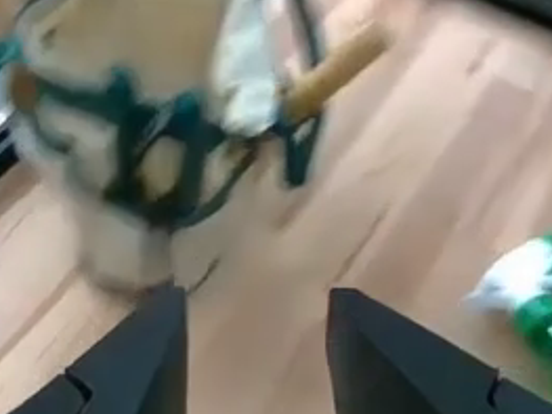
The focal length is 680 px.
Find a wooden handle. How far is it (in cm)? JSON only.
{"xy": [362, 49], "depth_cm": 32.1}
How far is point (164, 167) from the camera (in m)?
0.32
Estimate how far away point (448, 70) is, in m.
0.57
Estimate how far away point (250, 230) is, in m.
0.46
